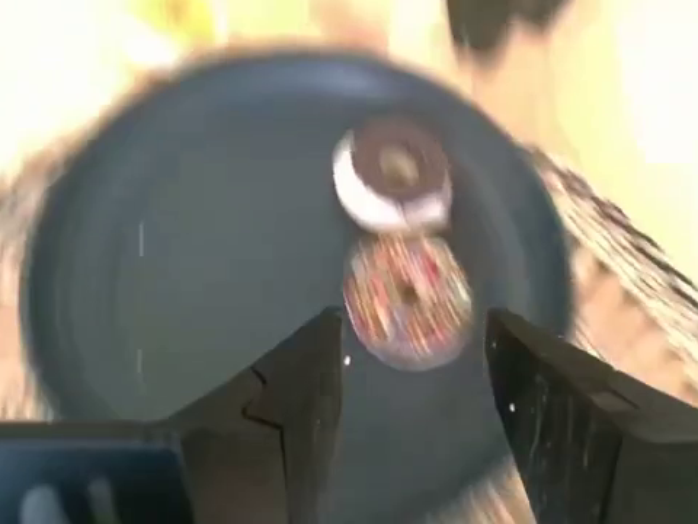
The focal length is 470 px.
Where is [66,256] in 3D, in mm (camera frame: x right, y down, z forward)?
(-98, -2, 167)

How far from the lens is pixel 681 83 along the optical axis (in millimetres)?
278

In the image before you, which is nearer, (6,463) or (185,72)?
(6,463)

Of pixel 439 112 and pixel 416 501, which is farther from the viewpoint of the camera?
pixel 439 112

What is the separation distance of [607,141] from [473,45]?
0.093m

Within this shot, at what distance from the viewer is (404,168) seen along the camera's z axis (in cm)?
19.5

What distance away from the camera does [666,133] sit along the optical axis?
0.261m

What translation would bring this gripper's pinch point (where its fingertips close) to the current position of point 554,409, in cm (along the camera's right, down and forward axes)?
(1.9, 0.6, -3.4)

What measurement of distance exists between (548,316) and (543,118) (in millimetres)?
129

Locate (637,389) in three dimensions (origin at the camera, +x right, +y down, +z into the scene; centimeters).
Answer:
(4.3, 1.9, 6.8)

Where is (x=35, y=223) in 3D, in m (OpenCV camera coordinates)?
(-0.106, -0.013, 0.161)

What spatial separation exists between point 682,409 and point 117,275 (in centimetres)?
17.5

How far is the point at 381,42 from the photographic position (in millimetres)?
260

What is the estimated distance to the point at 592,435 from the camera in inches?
2.54

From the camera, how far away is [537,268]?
0.608 ft

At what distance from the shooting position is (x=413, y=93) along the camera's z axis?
20.9 centimetres

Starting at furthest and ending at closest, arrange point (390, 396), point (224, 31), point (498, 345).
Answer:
point (224, 31) → point (390, 396) → point (498, 345)

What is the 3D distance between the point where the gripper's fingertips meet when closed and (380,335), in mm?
58

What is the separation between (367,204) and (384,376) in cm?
6.7

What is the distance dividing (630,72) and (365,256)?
0.727 ft

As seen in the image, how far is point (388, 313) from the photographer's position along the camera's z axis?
17.0 centimetres

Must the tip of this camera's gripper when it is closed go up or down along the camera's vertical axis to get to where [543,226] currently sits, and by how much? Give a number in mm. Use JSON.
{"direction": "up", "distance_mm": 32}

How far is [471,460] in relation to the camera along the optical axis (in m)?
0.157

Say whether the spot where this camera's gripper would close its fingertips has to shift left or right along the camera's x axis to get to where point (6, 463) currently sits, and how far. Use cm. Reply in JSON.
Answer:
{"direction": "left", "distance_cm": 3.9}

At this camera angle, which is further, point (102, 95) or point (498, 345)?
point (102, 95)

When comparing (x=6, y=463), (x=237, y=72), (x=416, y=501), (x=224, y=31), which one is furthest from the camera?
(x=224, y=31)

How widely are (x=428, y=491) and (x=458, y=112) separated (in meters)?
0.152
